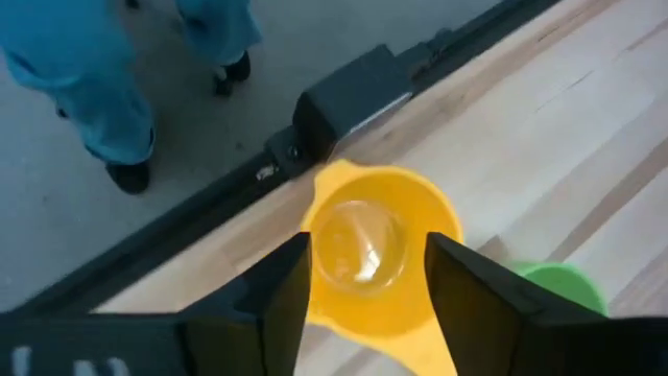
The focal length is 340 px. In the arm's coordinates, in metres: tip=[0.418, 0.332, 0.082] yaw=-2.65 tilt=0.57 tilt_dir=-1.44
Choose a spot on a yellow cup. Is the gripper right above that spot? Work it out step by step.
Yellow cup: at (377, 209)
Spot straight below the gripper: (327, 246)
Offset right in the image ≈ 0.028 m
Offset up in the image ≈ 0.020 m
Image right, in the arm's axes = (cos(yaw), sin(yaw)) = (cos(-2.65), sin(-2.65)) = (-0.882, -0.472)
Image up, in the arm's axes = (-sin(yaw), cos(yaw)) = (0.472, -0.882)
Move = offset right · image right + offset up · image up = 0.028 · (-0.882, -0.472) + 0.020 · (0.472, -0.882) = (-0.015, -0.031) m
Target = tip + move = (0.418, 0.332) + (-0.015, -0.031) = (0.403, 0.301) m
Distance to move = √((-0.015)² + (-0.031)²) = 0.034 m
Lined up (within 0.02 m)? 0.034 ≥ 0.02, so no
